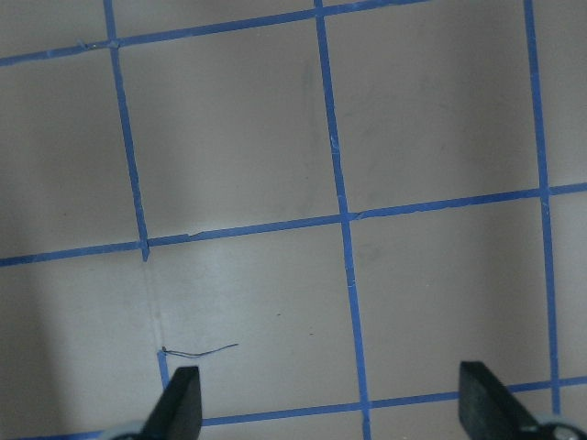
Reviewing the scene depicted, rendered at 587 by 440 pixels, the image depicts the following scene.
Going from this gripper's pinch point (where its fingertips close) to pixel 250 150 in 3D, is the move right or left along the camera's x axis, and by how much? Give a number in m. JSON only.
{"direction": "left", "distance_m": 0.065}

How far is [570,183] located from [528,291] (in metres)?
0.14

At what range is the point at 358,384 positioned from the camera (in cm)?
53.3

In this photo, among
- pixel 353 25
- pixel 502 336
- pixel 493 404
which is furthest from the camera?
pixel 502 336

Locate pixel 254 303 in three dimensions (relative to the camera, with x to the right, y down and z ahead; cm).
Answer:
(-5.0, 10.3, 52.5)

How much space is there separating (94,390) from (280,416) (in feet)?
0.79

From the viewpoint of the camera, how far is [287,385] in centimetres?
53.5

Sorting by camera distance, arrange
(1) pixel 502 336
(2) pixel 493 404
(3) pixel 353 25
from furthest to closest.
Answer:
(1) pixel 502 336 > (3) pixel 353 25 > (2) pixel 493 404

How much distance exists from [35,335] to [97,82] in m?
0.33

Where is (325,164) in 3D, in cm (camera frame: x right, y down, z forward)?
(3.5, -6.6, 50.5)

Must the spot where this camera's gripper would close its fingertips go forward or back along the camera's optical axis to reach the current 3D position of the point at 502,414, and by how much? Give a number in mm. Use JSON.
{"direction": "back", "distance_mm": 46}

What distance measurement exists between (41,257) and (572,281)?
649 mm

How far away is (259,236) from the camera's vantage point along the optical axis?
0.52 metres

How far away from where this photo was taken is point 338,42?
1.606 ft

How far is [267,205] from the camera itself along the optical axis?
1.679ft

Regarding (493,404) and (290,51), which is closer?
(493,404)

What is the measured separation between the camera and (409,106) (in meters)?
0.49

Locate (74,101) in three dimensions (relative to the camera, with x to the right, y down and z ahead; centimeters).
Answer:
(-26.1, -14.1, 50.4)

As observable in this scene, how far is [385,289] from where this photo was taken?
51.9cm

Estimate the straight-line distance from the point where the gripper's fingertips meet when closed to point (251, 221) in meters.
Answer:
0.36

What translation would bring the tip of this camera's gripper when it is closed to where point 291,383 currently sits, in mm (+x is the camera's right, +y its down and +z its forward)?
(-17, 148, 375)

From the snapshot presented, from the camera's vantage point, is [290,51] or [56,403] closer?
[290,51]

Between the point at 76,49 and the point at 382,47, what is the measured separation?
0.36m

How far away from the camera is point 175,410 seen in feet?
0.38

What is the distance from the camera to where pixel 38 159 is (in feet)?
1.68

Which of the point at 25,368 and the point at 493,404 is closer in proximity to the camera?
the point at 493,404

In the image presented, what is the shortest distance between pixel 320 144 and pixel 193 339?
0.29 m
